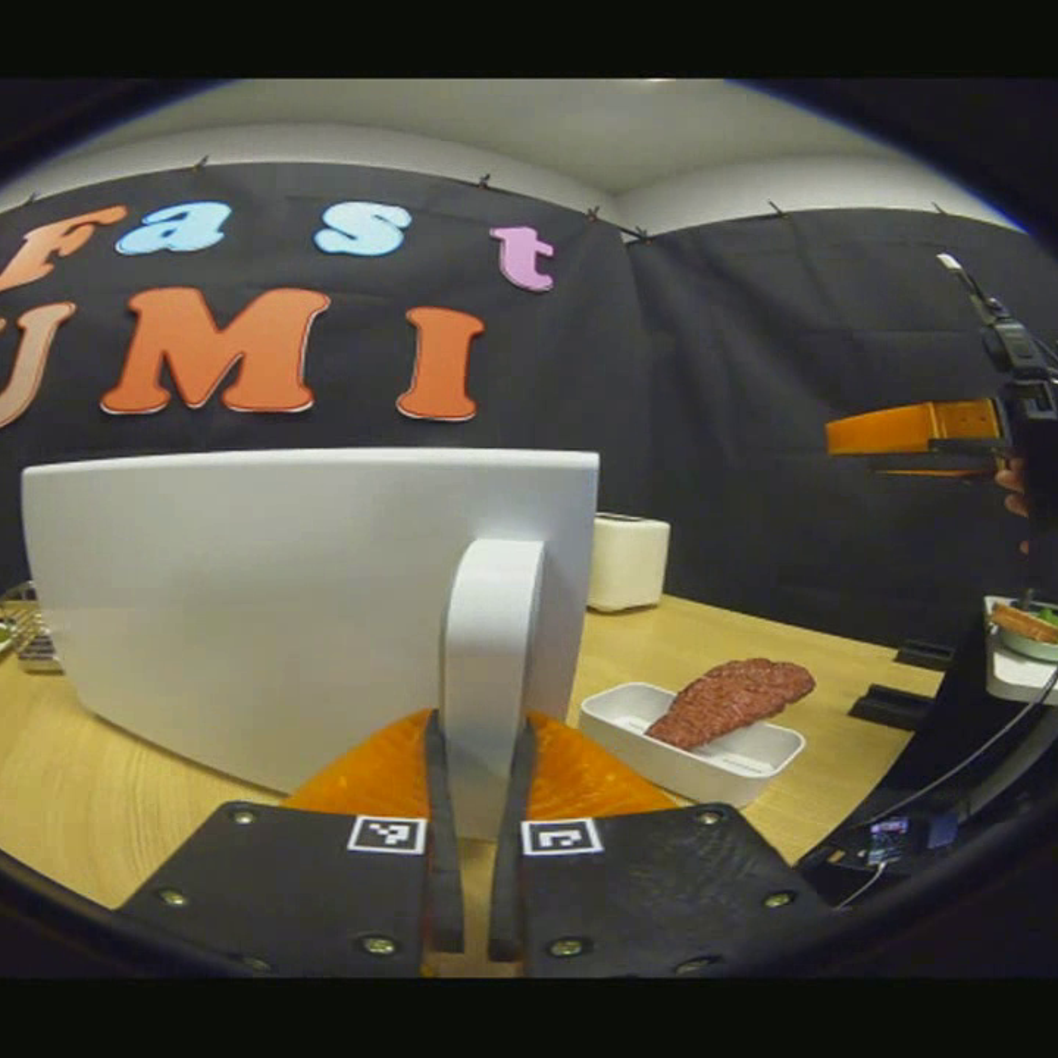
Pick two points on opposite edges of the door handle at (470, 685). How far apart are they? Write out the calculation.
True size ≈ 2.2 cm
Edge pixels: (441, 682), (524, 692)
Size in pixels = sqrt((524 - 441)^2 + (692 - 682)^2) = 84 px
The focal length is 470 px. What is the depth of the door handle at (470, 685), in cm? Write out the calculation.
Distance from the camera = focal length * true size / size in pixels = 470 * 2.2 / 84 = 12.3 cm
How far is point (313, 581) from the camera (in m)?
0.149
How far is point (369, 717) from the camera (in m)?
0.161
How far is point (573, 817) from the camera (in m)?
0.079
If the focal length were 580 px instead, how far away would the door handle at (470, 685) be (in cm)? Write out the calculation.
Distance from the camera = focal length * true size / size in pixels = 580 * 2.2 / 84 = 15.2 cm
